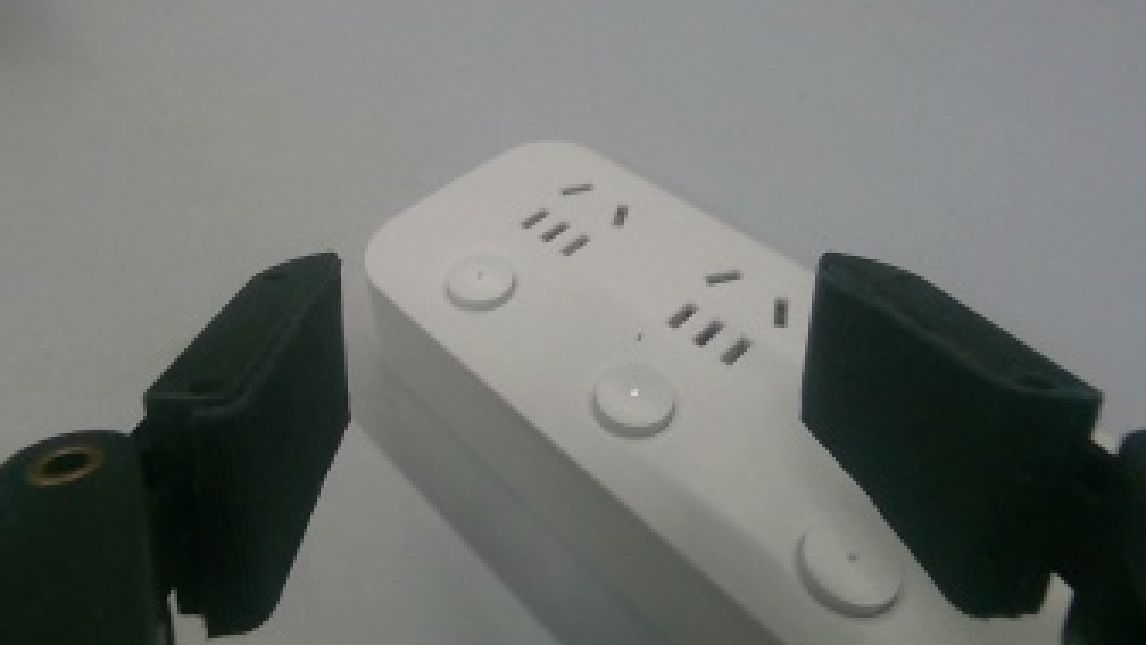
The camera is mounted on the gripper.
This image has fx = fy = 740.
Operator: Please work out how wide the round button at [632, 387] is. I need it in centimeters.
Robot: 1.4 centimeters
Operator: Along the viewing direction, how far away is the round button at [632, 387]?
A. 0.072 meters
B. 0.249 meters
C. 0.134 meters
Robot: C
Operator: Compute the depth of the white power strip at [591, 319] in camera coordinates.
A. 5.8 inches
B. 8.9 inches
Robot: A
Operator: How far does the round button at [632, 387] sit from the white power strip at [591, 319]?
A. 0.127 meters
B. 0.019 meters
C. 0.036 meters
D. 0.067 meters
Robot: B
